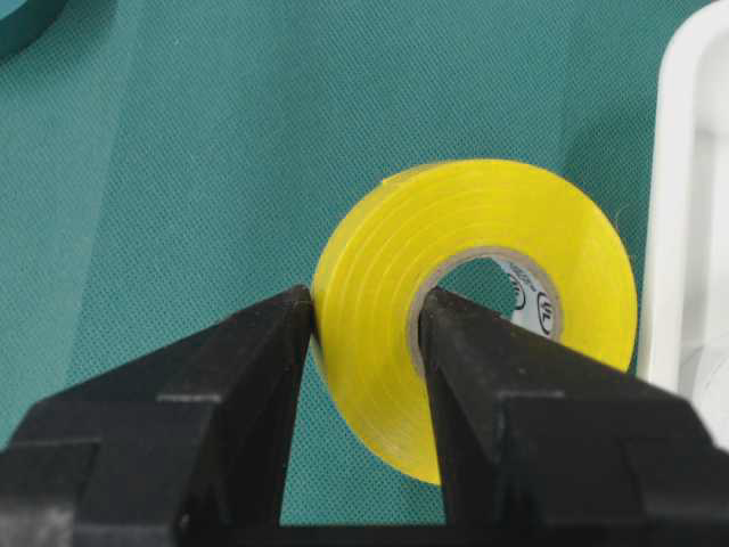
which one closer to camera, the surface at x=523, y=419 or the surface at x=264, y=179? Answer in a sentence.
=> That would be the surface at x=523, y=419.
Are the camera and the surface at x=637, y=107 separated by more than 0.4 metres?
=> No
If I'm looking through this camera, how far away is the surface at x=714, y=250? Use metres. Tell me briefly.
=> 0.242 metres or so.
How far into the scene is the surface at x=461, y=74, counting from the camera? Use metres. Tell me briefly.
=> Somewhere near 0.239 metres.
